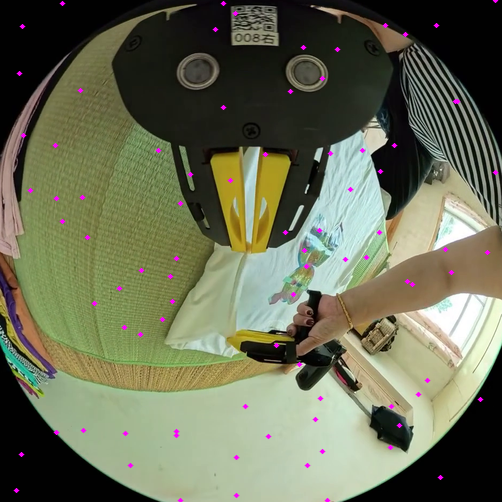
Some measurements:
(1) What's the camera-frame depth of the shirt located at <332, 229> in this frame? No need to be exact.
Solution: 0.32 metres.
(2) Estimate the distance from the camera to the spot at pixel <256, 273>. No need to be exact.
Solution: 0.27 metres.
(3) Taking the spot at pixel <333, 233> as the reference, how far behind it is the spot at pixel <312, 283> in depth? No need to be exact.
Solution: 0.07 metres.
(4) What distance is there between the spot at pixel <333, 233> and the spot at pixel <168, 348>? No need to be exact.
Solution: 0.45 metres.
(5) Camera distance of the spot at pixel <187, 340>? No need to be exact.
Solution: 0.25 metres.
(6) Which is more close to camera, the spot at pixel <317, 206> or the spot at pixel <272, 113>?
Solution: The spot at pixel <272, 113>.
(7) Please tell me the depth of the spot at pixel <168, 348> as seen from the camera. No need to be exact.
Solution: 0.26 metres.
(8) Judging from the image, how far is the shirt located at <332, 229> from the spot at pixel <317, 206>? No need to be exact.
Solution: 0.09 metres.
